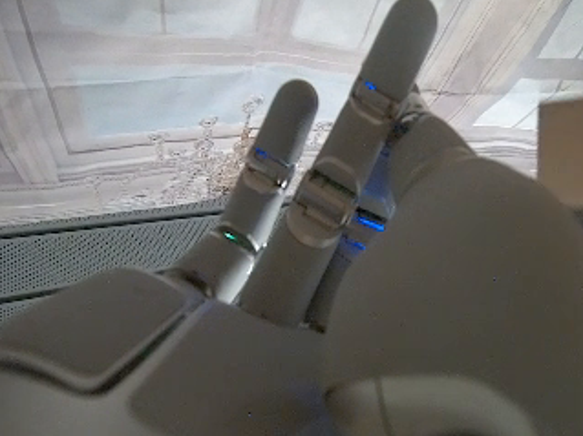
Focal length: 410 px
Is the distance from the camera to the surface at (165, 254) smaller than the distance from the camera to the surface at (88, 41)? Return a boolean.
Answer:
False
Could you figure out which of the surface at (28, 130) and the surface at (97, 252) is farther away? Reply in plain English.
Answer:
My answer is the surface at (97, 252).
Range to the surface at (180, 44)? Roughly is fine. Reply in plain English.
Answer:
It's roughly 398 mm from the lens.
